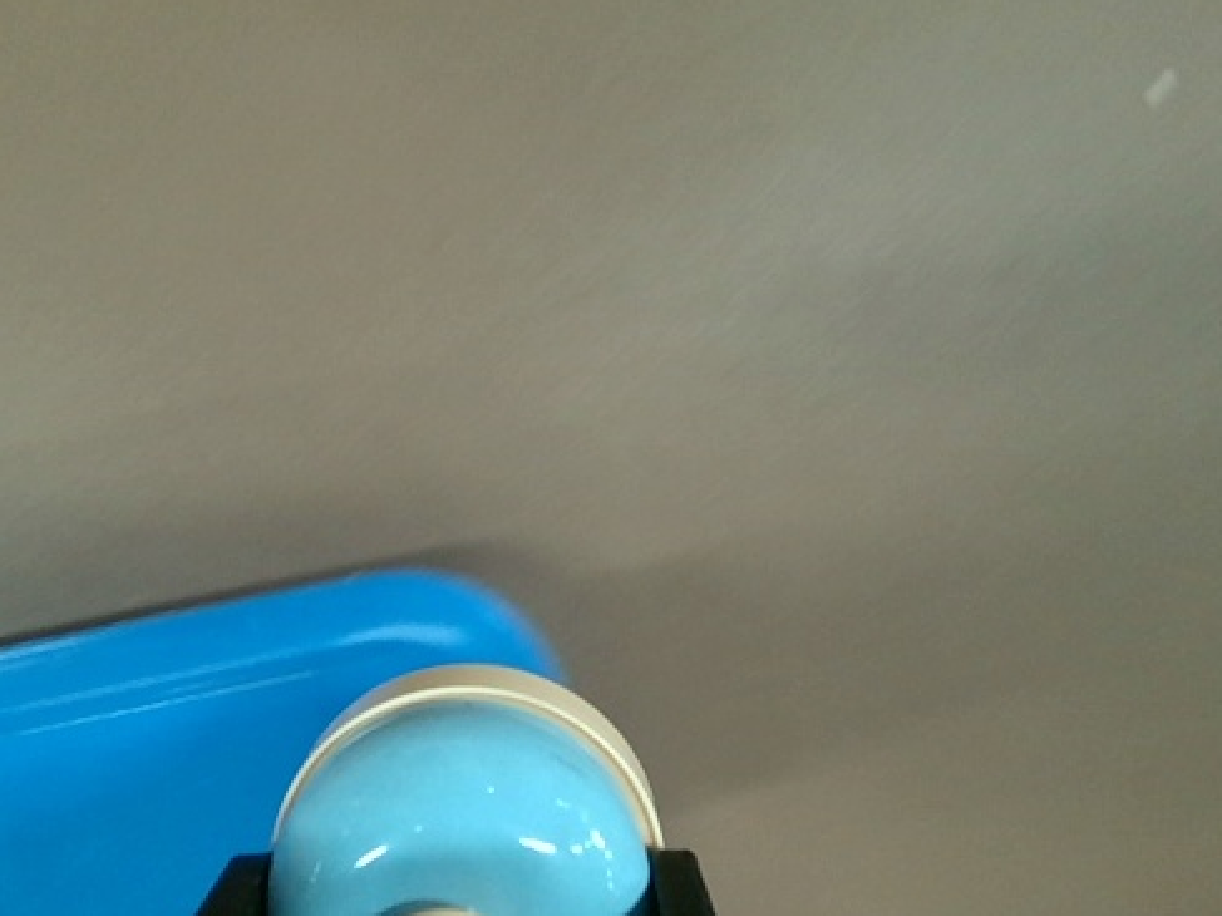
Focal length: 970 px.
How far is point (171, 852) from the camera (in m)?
0.240
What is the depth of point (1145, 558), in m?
0.248
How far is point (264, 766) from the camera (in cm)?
23.9
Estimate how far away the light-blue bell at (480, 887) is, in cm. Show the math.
Physical size ≈ 5.4 cm
Edges: (272, 867), (649, 905)
Size in the image = sqrt((649 - 272)^2 + (905 - 867)^2) = 379 px
Depth = focal length * physical size / size in the image = 970 * 5.4 / 379 = 13.8 cm
